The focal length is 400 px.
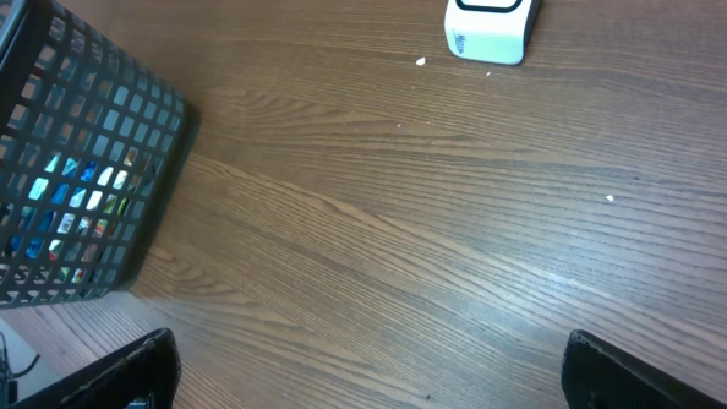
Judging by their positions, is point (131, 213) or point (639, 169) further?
point (131, 213)

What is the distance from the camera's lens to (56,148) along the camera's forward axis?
47.0 centimetres

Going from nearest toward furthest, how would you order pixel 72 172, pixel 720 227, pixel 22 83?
pixel 720 227 < pixel 22 83 < pixel 72 172

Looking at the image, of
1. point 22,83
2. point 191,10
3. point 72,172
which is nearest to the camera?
point 22,83

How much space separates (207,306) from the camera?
1.859 feet

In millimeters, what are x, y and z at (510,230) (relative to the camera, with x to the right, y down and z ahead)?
(155, 28, 415)

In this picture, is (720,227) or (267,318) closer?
(720,227)

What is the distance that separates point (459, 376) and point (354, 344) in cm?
12.3

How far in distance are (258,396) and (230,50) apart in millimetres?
541

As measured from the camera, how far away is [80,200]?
0.513m

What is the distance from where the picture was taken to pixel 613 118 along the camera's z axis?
1.306ft

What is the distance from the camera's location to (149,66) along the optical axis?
764mm

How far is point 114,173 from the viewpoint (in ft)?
1.776

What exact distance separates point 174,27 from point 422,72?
53.7cm

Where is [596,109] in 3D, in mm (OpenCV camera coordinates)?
(243, -99, 407)

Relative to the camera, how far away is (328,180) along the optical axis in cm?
52.8

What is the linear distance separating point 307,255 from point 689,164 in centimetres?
41.8

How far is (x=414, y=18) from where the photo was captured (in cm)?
53.1

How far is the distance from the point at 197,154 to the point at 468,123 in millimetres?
434

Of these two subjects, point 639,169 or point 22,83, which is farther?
point 22,83

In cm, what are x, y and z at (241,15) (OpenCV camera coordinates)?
(-21.0, -32.7, 68.5)

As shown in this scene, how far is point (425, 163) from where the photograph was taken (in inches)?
18.69

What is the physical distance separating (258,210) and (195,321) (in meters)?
0.185
